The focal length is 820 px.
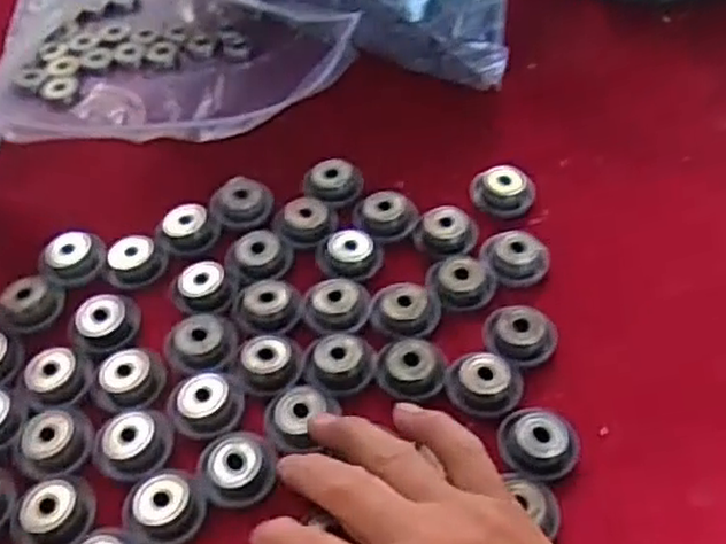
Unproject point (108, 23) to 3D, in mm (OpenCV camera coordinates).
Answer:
(-180, -176, 576)

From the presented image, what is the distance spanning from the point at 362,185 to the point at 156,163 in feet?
0.408

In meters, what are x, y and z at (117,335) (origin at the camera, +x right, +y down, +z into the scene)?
(-0.121, 0.031, 0.402)

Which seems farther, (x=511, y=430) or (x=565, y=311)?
(x=565, y=311)

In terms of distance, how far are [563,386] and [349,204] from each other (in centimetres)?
15.3

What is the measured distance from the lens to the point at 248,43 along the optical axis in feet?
1.835

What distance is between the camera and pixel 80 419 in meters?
0.367

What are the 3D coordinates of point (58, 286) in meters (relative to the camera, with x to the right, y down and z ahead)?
(-0.156, 0.007, 0.416)

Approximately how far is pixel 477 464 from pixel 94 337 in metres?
0.197

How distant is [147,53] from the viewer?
1.806 ft

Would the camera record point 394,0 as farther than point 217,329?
Yes

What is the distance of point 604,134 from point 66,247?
0.317m

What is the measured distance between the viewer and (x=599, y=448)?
37.0 centimetres

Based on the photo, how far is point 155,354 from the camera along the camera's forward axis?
0.389 meters

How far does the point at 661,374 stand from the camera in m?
0.398

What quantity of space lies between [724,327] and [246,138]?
0.936 feet

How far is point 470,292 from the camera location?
0.416 m

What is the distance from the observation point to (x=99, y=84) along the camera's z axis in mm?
536

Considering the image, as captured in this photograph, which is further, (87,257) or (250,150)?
(250,150)

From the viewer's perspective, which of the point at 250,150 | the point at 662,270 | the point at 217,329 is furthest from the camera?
the point at 250,150

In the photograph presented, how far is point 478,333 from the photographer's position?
0.404m

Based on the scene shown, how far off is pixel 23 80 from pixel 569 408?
39.3cm

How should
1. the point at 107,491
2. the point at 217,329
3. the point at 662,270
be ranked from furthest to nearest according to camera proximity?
1. the point at 662,270
2. the point at 217,329
3. the point at 107,491
